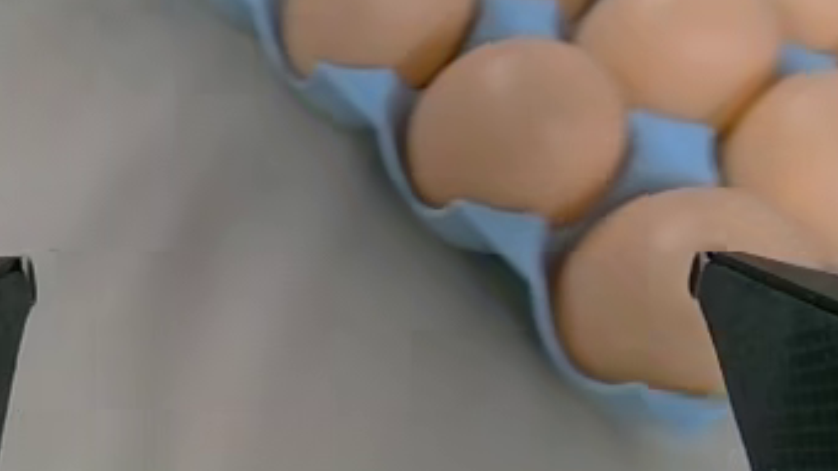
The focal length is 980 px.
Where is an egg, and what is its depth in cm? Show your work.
Location: (516, 126)
Opposite edges: (413, 111), (625, 142)
Size in the image = sqrt((625 - 413)**2 + (142 - 111)**2) = 214 px
Real size ~ 4.3 cm
Depth = focal length * real size / size in the image = 980 * 4.3 / 214 = 19.7 cm
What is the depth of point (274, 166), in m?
0.243
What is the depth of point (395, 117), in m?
0.212
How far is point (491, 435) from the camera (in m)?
0.192
